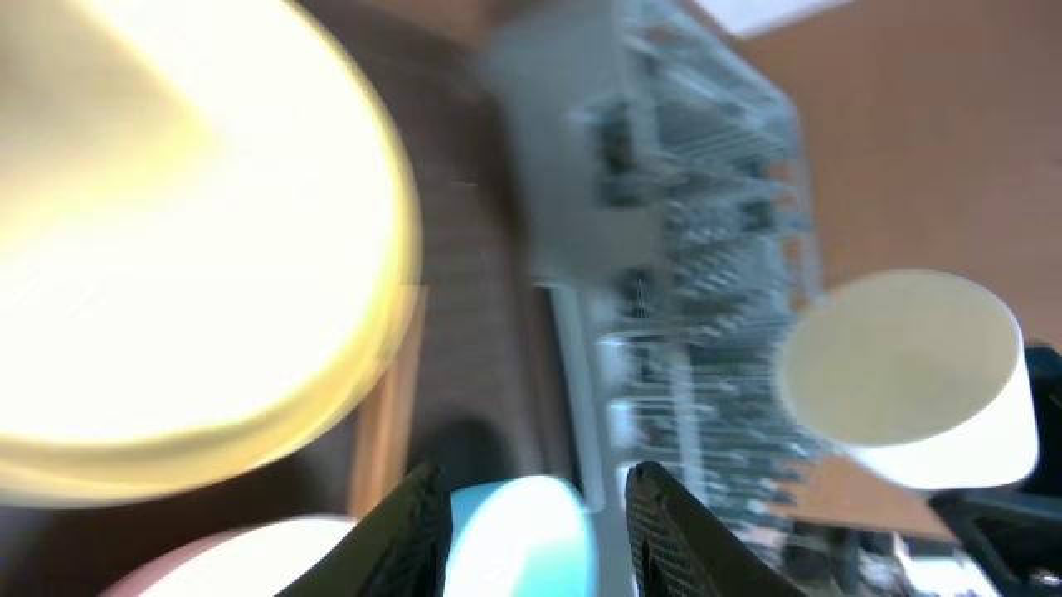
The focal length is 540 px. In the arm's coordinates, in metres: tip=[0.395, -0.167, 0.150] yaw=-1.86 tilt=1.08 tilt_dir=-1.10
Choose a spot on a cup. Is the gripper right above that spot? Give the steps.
Cup: pixel (959, 422)
Spot straight below the gripper: (182, 444)
Error right in the picture: about 0.143 m
Error up in the picture: about 0.010 m
Picture right, in the arm's axes = (cos(yaw), sin(yaw)) = (cos(-1.86), sin(-1.86)) = (-0.285, -0.958)
Picture up, in the arm's axes = (-sin(yaw), cos(yaw)) = (0.958, -0.285)
Move = error right * picture right + error up * picture up = 0.143 * (-0.285, -0.958) + 0.010 * (0.958, -0.285) = (-0.031, -0.140) m
Goal = tip + move = (0.395, -0.167) + (-0.031, -0.140) = (0.364, -0.307) m
Length of the move = sqrt((-0.031)^2 + (-0.140)^2) = 0.143 m
Lined up (within 0.02 m)? 0.143 >= 0.02, so no
